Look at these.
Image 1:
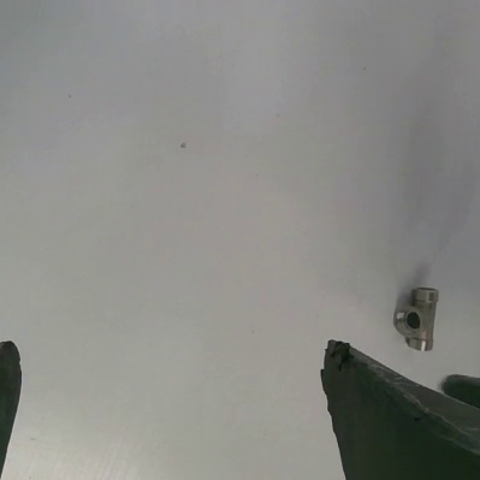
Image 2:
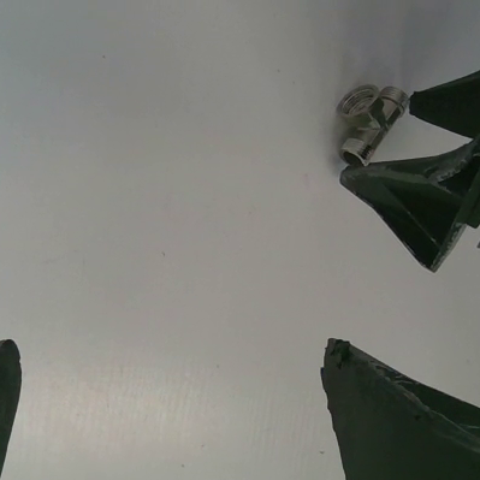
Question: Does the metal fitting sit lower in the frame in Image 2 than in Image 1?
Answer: no

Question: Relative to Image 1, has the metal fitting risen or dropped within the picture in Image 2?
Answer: risen

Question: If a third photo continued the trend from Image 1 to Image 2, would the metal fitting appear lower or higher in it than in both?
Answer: higher

